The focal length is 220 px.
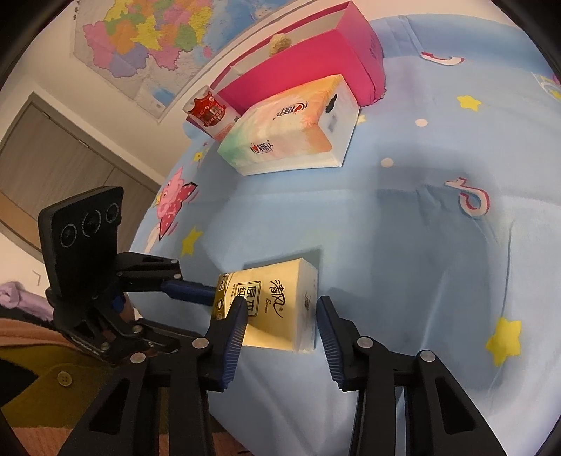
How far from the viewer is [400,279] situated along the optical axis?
103 millimetres

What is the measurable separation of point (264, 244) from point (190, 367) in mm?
126

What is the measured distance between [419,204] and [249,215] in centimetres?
15.2

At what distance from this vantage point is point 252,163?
0.203m

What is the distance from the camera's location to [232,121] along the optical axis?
21.9cm

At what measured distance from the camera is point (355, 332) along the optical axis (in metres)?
0.085

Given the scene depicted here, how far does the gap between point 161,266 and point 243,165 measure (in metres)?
0.133

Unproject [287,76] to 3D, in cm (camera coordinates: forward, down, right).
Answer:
(17.1, -17.3, 0.5)

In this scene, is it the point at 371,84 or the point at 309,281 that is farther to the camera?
the point at 371,84

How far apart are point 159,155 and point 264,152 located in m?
1.176

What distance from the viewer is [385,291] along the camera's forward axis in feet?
0.346

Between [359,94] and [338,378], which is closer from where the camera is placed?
[338,378]

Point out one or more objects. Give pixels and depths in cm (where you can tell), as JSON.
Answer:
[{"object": "red-label bottle", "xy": [210, 112], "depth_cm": 20.1}, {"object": "pink box", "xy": [315, 55]}, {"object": "big pastel tissue pack", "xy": [291, 126], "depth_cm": 14.0}]

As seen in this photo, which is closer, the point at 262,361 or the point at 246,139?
the point at 262,361

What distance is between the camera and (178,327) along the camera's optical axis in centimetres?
20.7

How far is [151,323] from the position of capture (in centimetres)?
11.9

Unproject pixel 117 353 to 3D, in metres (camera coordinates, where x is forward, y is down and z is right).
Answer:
(0.093, 0.067, -0.103)

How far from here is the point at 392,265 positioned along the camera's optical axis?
10.9 centimetres
